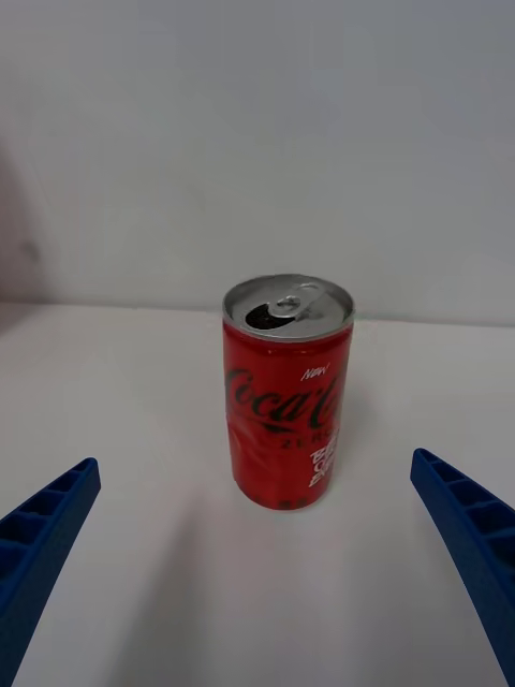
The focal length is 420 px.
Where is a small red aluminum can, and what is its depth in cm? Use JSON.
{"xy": [288, 393], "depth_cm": 15.9}
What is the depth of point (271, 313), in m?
0.164
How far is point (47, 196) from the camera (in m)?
0.331
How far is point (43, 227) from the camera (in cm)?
34.5
